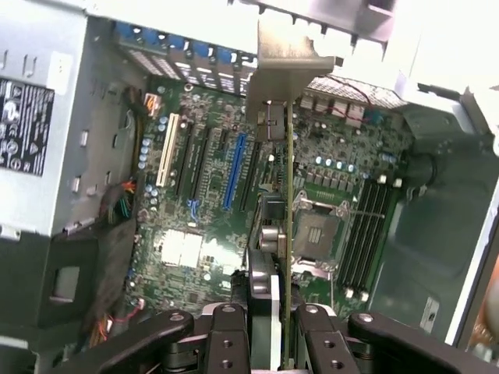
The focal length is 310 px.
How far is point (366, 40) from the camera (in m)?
0.377
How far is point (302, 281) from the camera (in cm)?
38.9
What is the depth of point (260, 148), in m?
0.367
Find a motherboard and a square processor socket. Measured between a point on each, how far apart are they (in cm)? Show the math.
Motherboard: pixel (207, 171), depth ~ 37.0 cm
Square processor socket: pixel (317, 229), depth ~ 38.2 cm
Offset in the image plane ~ 15.4 cm
Depth offset = 38.2 - 37.0 = 1.2 cm
Distance = sqrt(offset in the image plane**2 + depth offset**2) = sqrt(15.4**2 + 1.2**2) = 15.4 cm
